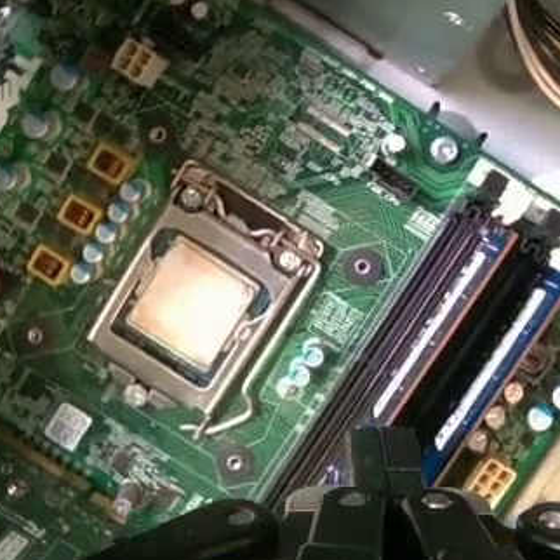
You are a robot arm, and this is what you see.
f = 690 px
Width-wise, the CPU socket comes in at 2.0 inches.
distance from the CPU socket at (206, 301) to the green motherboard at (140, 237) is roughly 1.1 inches
